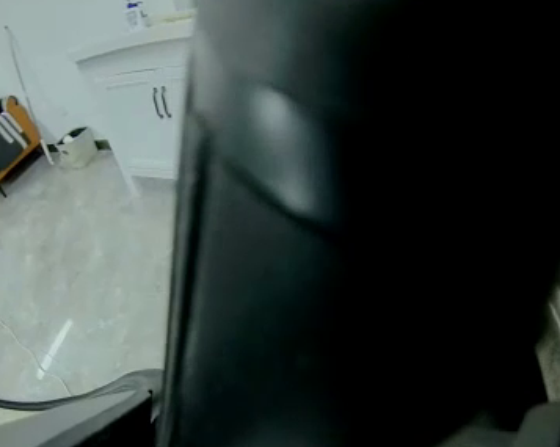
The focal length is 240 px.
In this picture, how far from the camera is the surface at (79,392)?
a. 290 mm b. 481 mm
b.
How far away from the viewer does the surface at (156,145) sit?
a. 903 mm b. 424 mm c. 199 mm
a.
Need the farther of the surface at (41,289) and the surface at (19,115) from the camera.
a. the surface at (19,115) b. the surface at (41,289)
a.
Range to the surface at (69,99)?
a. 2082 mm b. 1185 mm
b.
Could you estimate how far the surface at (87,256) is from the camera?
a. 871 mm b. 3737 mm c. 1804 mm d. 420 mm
a.
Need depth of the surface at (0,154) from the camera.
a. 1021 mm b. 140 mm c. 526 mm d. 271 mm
a.
